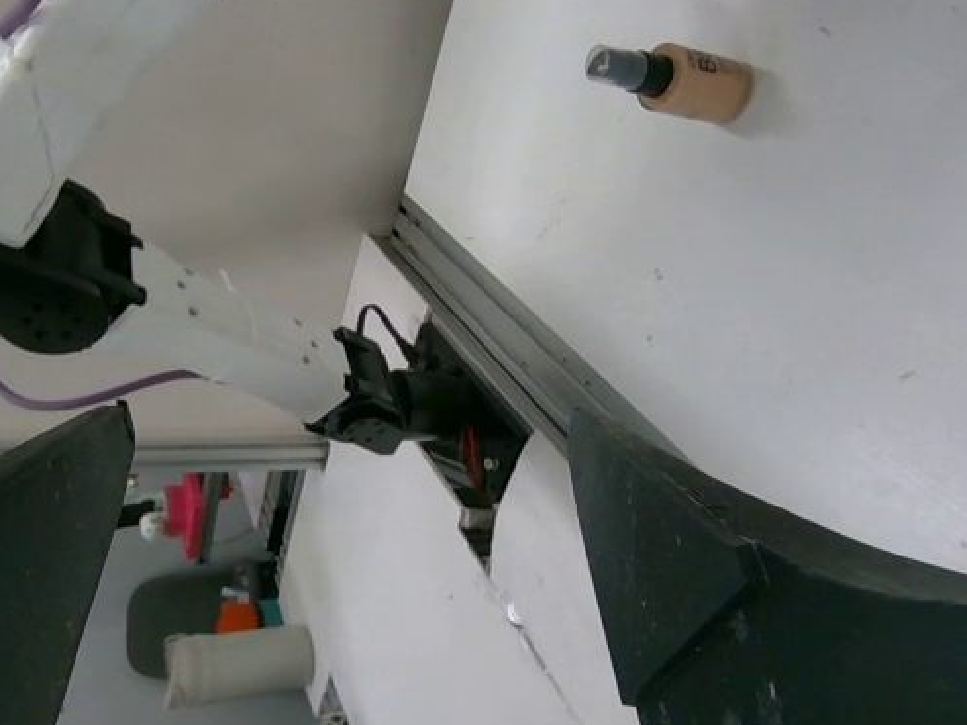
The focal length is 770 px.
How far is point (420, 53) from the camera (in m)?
0.82
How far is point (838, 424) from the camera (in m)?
0.37
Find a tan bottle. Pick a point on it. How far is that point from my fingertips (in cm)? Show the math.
Where the fingertips would meet: at (345, 425), depth ~ 14.9 cm
Tan bottle: at (679, 81), depth ~ 40.7 cm
Forward = object depth - fingertip depth = 40.7 - 14.9 = 25.8 cm
Right of the fingertips ~ 16.7 cm
Down from the fingertips ~ -14.9 cm
Total distance = sqrt(forward**2 + right**2 + down**2) = sqrt(25.8**2 + 16.7**2 + (-14.9)**2) = 34.2 cm
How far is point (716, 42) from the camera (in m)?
0.45
